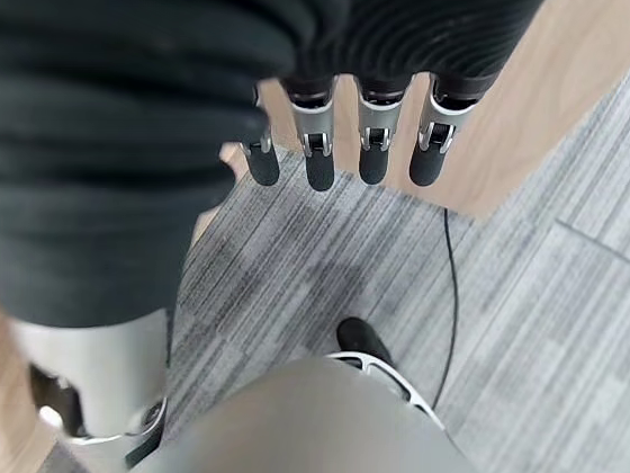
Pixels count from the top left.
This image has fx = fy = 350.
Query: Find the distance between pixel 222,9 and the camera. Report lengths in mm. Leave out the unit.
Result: 49
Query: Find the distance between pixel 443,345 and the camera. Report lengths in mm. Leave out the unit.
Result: 586
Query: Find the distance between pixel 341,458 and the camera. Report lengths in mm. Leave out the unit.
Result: 105
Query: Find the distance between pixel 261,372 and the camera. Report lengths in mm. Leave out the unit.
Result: 604
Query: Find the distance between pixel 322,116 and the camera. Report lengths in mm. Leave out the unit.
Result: 145
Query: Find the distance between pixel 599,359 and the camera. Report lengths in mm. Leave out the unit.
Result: 560
